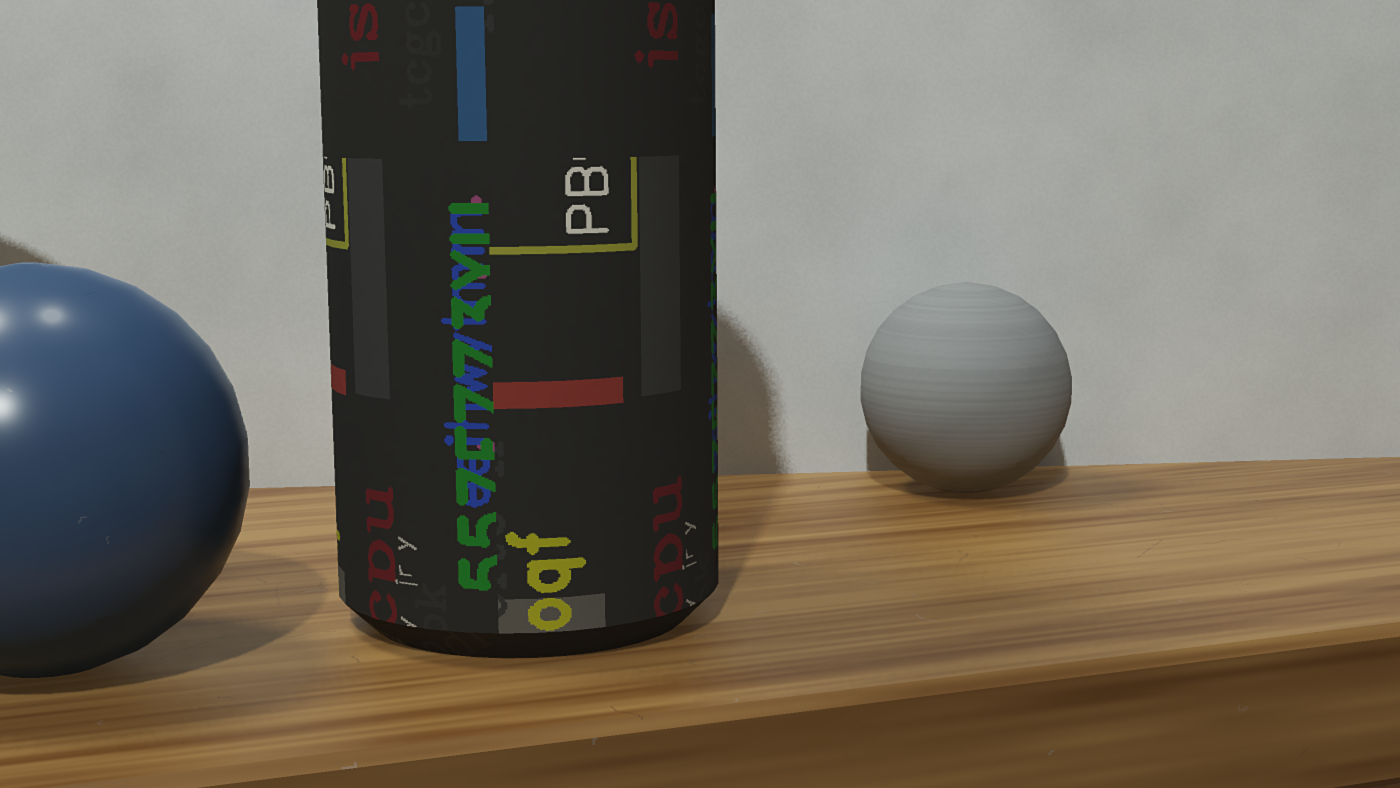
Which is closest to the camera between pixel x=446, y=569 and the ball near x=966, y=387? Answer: Depth-wise, of pixel x=446, y=569 and the ball near x=966, y=387, the nearer is pixel x=446, y=569.
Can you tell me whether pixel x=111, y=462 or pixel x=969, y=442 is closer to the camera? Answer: Of the two, pixel x=111, y=462 and pixel x=969, y=442, the one nearest the camera is pixel x=111, y=462.
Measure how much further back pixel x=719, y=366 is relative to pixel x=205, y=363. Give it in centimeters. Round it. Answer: The additional distance from the camera to pixel x=719, y=366, beyond pixel x=205, y=363, is 17cm.
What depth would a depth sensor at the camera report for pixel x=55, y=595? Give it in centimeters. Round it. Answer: Pixel x=55, y=595 has a depth from the camera of 28cm.
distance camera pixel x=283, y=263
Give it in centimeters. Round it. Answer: The camera depth at pixel x=283, y=263 is 45cm.
